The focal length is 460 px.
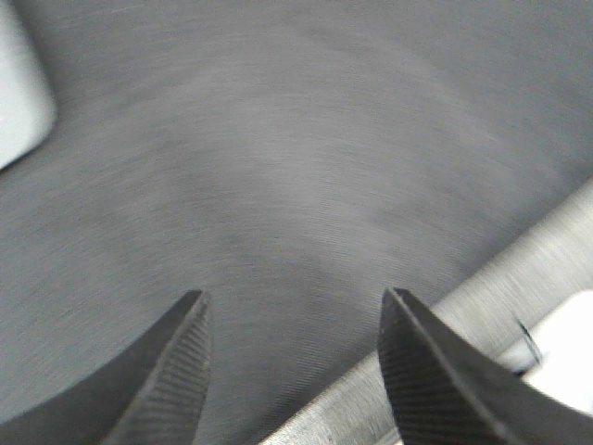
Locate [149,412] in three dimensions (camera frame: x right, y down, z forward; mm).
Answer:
(-23, 33, 72)

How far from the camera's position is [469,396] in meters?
0.071

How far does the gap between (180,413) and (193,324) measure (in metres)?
0.017

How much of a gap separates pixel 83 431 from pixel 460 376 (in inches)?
2.28

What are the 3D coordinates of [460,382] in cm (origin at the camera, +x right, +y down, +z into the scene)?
(2.7, 2.9, 7.5)

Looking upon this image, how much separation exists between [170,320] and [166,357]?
1.5cm

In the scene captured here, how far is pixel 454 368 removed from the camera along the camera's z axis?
0.080 metres

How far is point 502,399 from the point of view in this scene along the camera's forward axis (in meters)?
0.070

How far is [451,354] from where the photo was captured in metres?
0.085

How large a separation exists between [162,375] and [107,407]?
0.042 ft

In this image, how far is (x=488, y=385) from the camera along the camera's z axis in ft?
0.245

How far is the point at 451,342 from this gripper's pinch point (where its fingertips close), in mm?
44

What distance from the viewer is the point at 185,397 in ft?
0.313

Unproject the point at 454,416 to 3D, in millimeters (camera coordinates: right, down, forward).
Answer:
(25, 34, 73)

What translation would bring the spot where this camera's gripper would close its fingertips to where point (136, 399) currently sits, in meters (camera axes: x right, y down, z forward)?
(-0.024, -0.002, -0.051)

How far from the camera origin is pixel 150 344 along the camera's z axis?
0.289 ft

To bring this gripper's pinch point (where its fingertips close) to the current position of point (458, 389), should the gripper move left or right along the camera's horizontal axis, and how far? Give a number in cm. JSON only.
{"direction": "right", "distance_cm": 2.6}

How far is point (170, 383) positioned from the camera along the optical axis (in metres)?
0.085

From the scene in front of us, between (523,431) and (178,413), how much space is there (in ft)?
0.202

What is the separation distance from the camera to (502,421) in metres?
0.064
